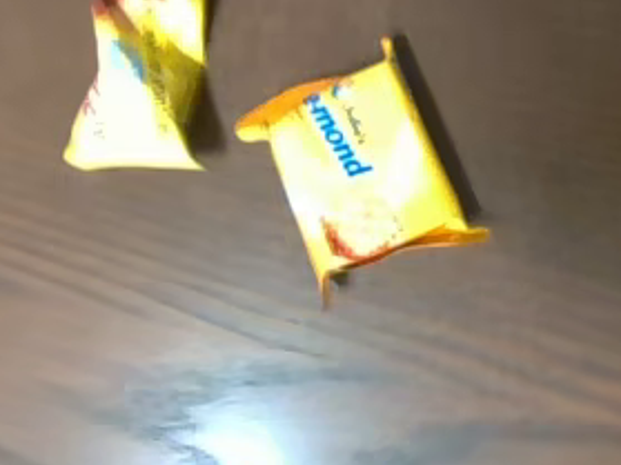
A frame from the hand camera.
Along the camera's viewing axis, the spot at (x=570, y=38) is 25.3 centimetres out.
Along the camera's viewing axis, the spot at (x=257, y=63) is 27.0 centimetres out.
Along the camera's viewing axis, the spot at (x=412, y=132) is 23.7 centimetres out.
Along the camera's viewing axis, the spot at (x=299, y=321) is 26.5 centimetres out.
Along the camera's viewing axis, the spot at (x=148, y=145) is 24.9 centimetres out.
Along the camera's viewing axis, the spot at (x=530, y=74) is 25.5 centimetres out.
